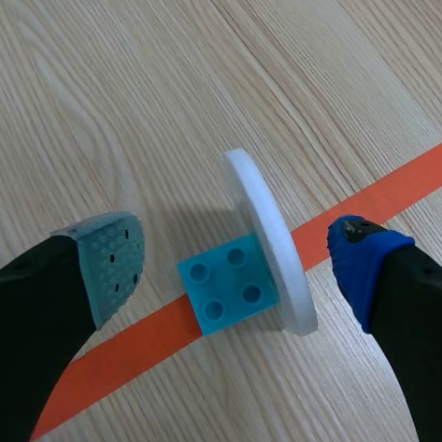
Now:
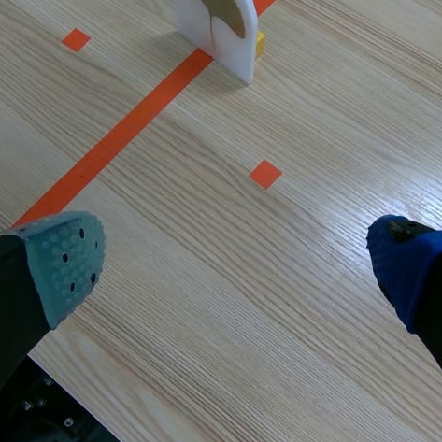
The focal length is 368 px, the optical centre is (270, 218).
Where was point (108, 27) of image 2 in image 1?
[3, 205]
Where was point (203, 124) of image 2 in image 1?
out of view
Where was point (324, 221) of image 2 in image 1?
out of view
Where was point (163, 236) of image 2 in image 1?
out of view
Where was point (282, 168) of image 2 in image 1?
out of view
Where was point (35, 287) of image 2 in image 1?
on the gripper
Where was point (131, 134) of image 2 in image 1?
out of view
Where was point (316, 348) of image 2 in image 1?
out of view
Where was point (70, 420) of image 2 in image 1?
out of view
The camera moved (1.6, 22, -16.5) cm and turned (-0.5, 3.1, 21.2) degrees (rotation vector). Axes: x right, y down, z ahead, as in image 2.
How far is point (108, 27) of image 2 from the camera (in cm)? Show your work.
Match in image 1: (3, 205)
Lens distortion: too large to triangulate
Depth ≈ 33.7 cm
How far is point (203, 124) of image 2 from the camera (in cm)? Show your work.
Match in image 1: out of view, so can't triangulate
Depth ≈ 31.2 cm
